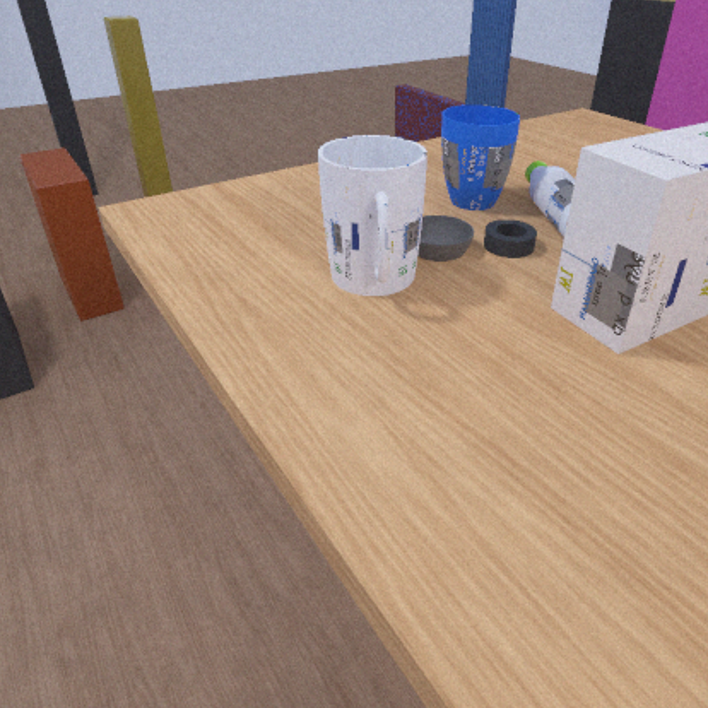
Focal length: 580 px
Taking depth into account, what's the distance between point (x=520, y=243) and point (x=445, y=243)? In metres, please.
Roughly 0.079 metres.
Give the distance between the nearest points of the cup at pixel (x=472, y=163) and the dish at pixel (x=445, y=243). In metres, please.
Roughly 0.065 metres.
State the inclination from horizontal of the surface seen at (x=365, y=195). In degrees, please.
Roughly 89°.
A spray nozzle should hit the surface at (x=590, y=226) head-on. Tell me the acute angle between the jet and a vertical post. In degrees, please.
Roughly 90°.
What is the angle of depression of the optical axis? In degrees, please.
Roughly 38°.
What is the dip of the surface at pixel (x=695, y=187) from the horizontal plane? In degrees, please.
Roughly 90°.
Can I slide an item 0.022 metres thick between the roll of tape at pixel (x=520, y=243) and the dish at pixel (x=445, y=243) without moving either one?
No.
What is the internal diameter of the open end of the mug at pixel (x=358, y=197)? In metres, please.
Roughly 0.086 metres.
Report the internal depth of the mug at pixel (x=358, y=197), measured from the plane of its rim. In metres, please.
Roughly 0.115 metres.
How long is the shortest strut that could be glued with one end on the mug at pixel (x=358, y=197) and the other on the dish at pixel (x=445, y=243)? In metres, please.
Roughly 0.009 metres.
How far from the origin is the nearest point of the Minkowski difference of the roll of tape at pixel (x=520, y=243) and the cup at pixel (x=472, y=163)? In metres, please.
Roughly 0.060 metres.
